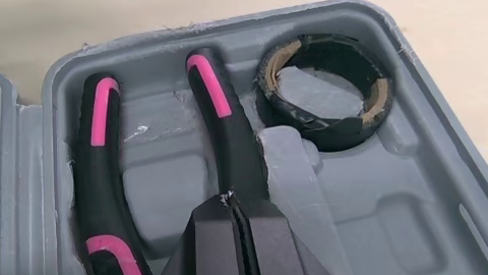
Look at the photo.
Edge to edge, how wide is the black tape roll, in m? Number only.
0.043
